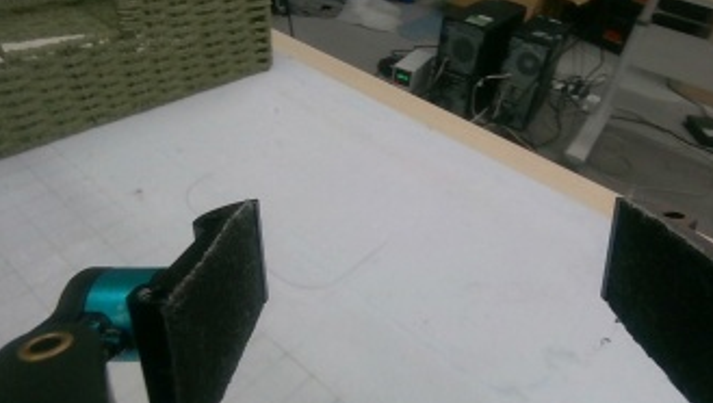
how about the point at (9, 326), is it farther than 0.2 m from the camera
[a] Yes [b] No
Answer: [a] Yes
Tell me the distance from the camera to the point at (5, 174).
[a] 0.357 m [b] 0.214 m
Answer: [a] 0.357 m
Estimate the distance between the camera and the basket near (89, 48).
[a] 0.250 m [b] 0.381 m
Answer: [b] 0.381 m
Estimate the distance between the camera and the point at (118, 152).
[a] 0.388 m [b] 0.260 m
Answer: [a] 0.388 m
